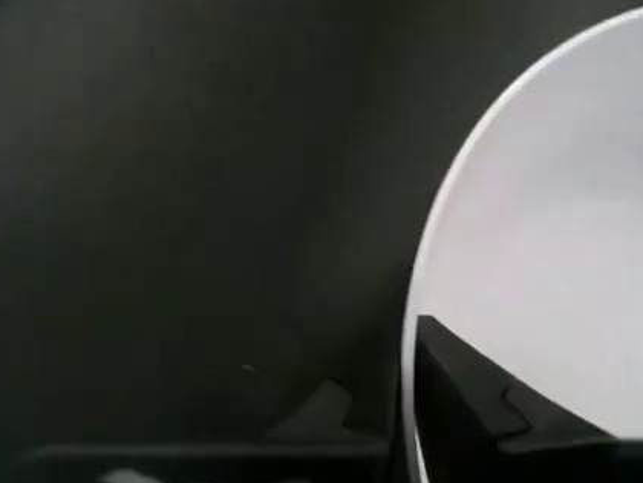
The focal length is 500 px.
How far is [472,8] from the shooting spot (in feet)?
0.56

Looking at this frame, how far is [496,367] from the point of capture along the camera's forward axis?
3.00 inches

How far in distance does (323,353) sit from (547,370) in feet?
0.21

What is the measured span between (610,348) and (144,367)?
13.5cm

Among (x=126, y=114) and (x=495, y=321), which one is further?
(x=126, y=114)

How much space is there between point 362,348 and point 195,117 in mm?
92

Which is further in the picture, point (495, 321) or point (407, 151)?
point (407, 151)

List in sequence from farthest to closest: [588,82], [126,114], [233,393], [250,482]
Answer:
[126,114] > [233,393] > [588,82] > [250,482]

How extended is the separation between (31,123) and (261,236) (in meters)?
0.09

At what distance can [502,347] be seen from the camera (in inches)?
5.24

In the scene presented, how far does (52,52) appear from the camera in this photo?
6.90 inches

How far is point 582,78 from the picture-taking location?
0.12 meters

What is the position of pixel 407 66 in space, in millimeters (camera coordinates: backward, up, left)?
(-166, 59, -29)

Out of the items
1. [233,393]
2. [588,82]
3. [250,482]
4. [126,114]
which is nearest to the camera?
[250,482]

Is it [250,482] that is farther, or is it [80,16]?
[80,16]

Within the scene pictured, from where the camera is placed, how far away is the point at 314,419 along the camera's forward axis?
0.205 feet

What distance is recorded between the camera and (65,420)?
14.2 centimetres

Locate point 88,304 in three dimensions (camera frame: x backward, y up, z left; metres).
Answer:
(-0.150, -0.019, 0.069)

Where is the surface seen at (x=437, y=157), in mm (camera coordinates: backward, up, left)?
(-157, 27, -37)

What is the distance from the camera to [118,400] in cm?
14.2

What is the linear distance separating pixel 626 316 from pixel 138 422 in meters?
0.14

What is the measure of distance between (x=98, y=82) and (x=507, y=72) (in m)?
0.14

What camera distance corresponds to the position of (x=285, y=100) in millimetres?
165
